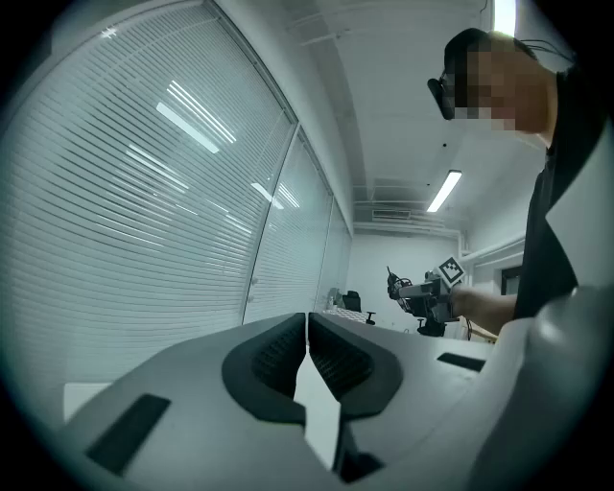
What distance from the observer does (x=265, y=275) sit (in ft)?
2.97

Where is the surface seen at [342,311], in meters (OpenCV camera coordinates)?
(0.636, 1.215, 2.460)

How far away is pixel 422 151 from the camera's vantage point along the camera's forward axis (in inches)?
80.06

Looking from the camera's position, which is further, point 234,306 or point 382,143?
point 382,143

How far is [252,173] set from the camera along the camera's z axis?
2.372 ft

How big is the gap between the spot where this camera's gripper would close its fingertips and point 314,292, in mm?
1718

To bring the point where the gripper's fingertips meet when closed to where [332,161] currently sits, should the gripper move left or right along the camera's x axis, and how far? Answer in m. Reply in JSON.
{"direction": "right", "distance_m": 0.343}

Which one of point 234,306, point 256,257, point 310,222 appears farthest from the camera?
point 310,222

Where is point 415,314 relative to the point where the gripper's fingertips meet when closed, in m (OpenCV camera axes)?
(0.288, 0.138, 0.211)

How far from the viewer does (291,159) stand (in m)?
1.05

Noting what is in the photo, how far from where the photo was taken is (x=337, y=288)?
9.724 feet

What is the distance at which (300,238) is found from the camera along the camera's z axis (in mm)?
1309

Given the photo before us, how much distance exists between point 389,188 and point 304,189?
298.1 centimetres

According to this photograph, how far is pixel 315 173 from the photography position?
4.816ft

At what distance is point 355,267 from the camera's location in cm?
422.2

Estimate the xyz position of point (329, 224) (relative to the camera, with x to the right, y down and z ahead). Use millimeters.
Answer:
(306, -280, 2028)

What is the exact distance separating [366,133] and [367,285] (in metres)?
3.75

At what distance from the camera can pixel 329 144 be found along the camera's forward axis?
1.75 m

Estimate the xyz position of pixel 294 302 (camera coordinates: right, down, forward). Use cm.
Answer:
(-12.9, 54.1, 128.9)

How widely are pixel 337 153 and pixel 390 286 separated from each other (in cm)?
235.6

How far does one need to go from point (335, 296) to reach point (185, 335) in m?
2.74

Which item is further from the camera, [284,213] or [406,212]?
[406,212]

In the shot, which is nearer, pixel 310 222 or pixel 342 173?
pixel 310 222

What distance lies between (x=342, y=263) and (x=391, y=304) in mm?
2175

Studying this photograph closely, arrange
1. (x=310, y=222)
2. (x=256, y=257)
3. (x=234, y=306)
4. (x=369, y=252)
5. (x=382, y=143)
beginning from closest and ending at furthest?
(x=234, y=306), (x=256, y=257), (x=310, y=222), (x=382, y=143), (x=369, y=252)

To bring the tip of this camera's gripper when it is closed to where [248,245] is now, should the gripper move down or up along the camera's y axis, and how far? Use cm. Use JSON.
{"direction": "up", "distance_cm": 4.6}

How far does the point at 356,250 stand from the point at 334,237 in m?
2.29
